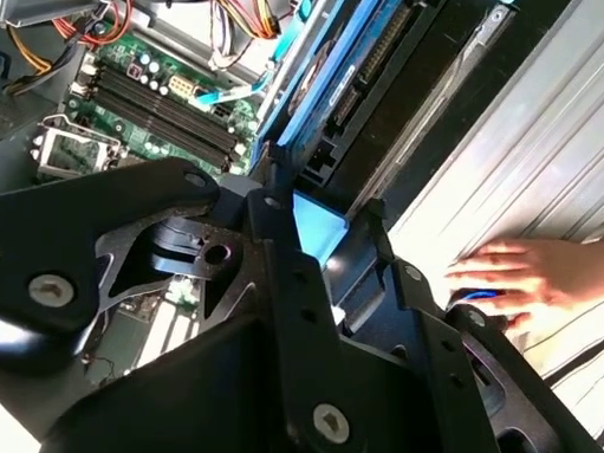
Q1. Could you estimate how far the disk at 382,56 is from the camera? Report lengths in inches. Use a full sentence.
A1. As far as I can tell, the disk at 382,56 is 5.4 in from the camera.

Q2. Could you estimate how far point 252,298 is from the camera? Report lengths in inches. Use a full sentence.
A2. As far as I can tell, point 252,298 is 3.5 in from the camera.

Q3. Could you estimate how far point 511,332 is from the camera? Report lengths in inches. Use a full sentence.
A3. As far as I can tell, point 511,332 is 19.7 in from the camera.

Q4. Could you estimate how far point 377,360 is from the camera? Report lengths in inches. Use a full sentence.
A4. As far as I can tell, point 377,360 is 3.5 in from the camera.

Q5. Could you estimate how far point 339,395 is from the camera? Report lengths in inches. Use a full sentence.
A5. As far as I can tell, point 339,395 is 2.7 in from the camera.

